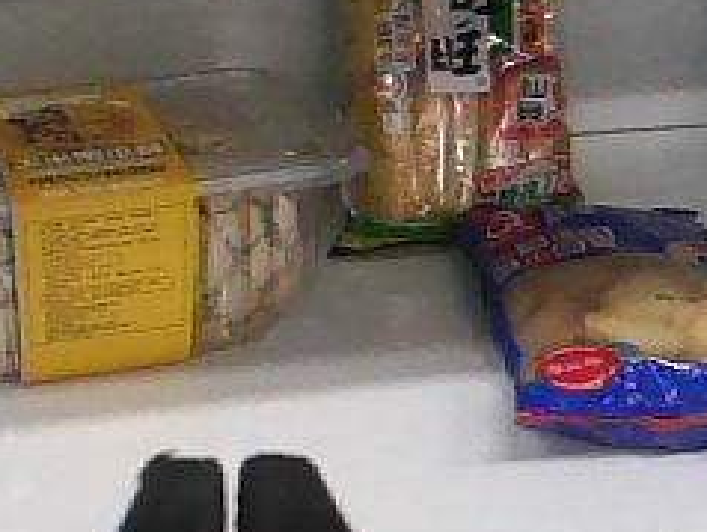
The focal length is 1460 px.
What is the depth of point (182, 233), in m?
0.60
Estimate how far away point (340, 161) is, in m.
0.62
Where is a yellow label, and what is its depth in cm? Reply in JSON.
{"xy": [96, 176], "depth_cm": 59.4}
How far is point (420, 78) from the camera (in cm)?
73.4
